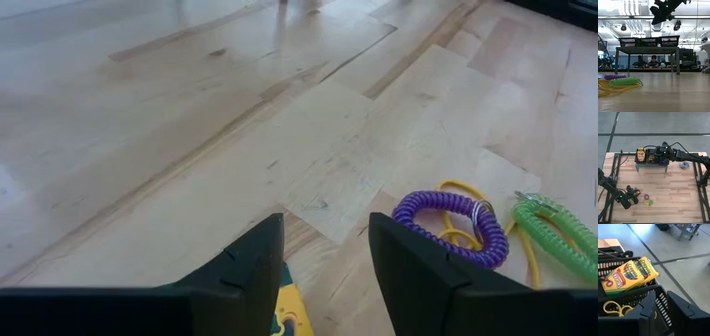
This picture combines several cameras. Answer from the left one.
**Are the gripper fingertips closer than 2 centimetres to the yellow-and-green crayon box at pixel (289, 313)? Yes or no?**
No

